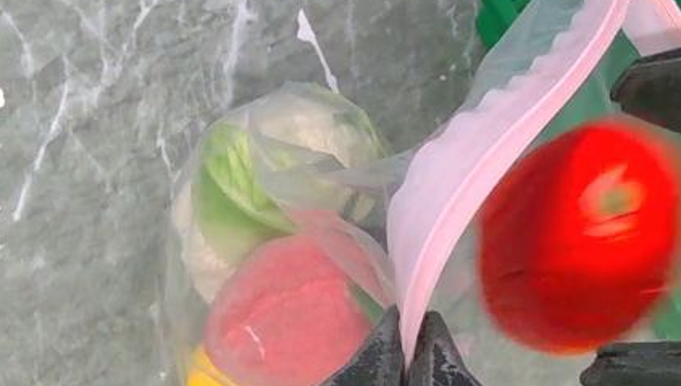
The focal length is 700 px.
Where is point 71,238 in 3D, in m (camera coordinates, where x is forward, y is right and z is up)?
(0.405, -0.145, -0.026)

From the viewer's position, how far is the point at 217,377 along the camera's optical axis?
0.308 metres

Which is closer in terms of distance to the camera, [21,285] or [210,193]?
[210,193]

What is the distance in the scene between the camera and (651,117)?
16.3 cm

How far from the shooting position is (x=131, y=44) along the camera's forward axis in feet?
1.425

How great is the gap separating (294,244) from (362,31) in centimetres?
20.8

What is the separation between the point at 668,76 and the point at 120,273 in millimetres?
326

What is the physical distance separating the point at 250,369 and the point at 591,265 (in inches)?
6.72

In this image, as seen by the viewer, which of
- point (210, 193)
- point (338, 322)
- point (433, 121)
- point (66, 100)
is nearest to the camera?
point (338, 322)

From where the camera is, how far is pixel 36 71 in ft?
1.389

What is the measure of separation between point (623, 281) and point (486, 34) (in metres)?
0.323

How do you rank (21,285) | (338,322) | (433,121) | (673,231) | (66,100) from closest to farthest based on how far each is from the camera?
(673,231) < (338,322) < (21,285) < (66,100) < (433,121)

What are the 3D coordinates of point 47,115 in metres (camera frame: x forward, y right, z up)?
(0.419, -0.160, 0.042)

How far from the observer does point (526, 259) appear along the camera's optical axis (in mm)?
161

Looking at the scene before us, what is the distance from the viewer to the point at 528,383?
419mm

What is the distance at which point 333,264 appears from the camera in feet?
0.926

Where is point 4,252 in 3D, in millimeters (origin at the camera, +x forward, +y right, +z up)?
(399, -177, -33)

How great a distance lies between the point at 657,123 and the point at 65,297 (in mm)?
332

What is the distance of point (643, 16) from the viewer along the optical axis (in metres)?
0.173

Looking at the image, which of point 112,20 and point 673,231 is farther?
point 112,20

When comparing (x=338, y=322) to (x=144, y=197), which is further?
(x=144, y=197)

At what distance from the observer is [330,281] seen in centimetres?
27.9

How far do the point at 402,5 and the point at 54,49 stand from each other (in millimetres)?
209
